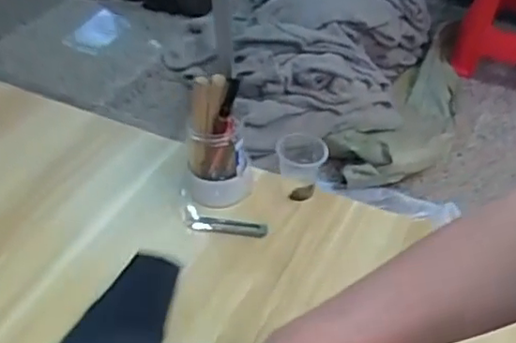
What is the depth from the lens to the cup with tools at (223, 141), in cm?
82.1
